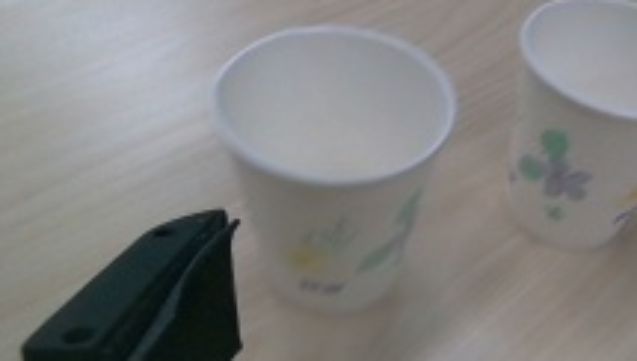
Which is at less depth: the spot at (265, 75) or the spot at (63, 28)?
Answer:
The spot at (265, 75) sits closer.
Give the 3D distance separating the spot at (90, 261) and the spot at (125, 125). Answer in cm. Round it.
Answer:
Approximately 8 cm.
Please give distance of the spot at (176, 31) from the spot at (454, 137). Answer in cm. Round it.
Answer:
roughly 16 cm
